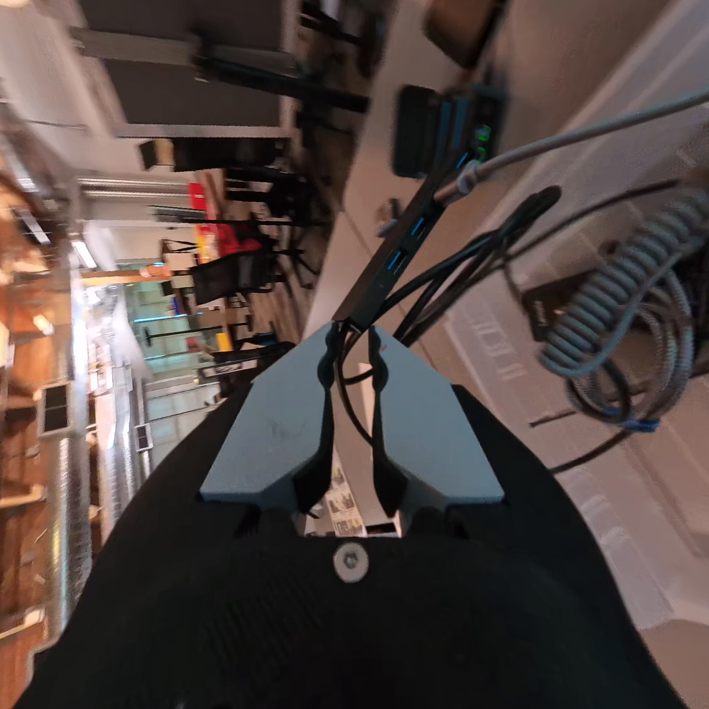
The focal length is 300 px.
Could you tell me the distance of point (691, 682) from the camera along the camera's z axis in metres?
0.247

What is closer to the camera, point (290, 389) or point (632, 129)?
point (290, 389)

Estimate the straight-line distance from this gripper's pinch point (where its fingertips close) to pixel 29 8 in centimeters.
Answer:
665.7

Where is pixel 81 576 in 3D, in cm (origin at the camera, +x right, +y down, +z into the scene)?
(-288.0, 233.6, 313.3)

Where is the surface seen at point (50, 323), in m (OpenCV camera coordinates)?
(-4.698, -0.477, 4.601)

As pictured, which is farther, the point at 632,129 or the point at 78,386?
the point at 78,386

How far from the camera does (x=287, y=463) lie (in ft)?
0.230

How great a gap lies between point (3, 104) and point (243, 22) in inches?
231.26

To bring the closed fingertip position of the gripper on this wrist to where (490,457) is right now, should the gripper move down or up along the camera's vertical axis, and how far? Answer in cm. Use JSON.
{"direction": "down", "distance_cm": 4.0}

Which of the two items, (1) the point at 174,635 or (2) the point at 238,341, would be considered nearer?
(1) the point at 174,635

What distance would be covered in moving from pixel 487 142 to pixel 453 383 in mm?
281

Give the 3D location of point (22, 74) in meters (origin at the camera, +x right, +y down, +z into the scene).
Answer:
(-4.442, -3.754, 3.982)

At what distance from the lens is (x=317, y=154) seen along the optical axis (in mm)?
2245

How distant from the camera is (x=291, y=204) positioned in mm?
2549

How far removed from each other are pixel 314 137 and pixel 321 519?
98.94 inches

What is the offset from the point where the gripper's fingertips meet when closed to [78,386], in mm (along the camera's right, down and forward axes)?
(-3657, 439, 3794)

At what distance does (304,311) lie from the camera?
3259 mm

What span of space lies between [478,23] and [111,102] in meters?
0.521

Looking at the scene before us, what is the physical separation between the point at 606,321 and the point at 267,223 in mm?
2348

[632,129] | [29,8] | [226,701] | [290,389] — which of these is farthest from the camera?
[29,8]

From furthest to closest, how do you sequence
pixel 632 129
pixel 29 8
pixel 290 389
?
pixel 29 8 → pixel 632 129 → pixel 290 389

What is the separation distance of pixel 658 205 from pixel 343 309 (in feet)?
0.811

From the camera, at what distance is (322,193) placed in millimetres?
2272

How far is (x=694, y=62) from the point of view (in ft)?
0.483

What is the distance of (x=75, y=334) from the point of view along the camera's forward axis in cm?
428.7

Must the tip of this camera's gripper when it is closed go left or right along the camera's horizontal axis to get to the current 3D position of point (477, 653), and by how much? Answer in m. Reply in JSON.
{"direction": "right", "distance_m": 0.017}

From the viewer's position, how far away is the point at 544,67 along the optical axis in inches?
10.05
